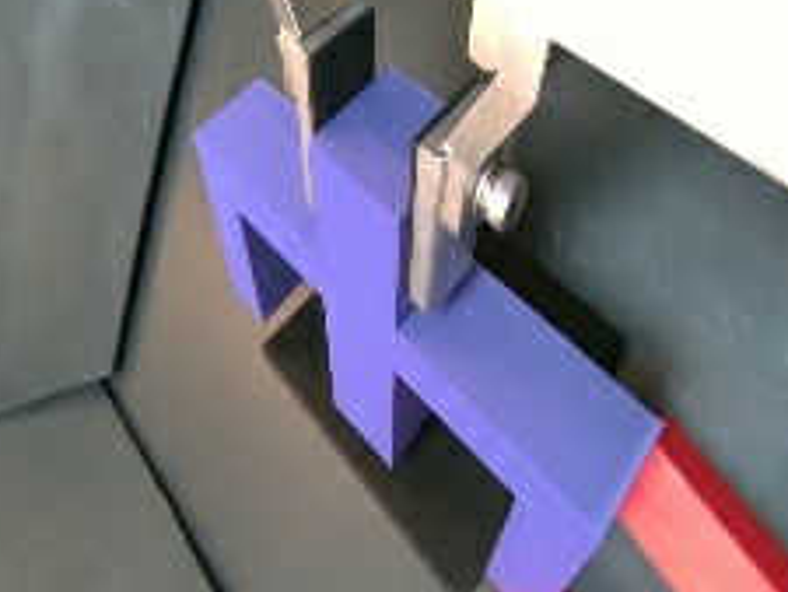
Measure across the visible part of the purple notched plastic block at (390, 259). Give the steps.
True span: about 15.5 cm
Opposite edges: (243, 91), (612, 513)
Span in the image = sqrt((612 - 243)^2 + (513 - 91)^2) = 561 px
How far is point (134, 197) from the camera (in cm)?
34.8
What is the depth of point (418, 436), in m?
0.222
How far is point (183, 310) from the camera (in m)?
0.349
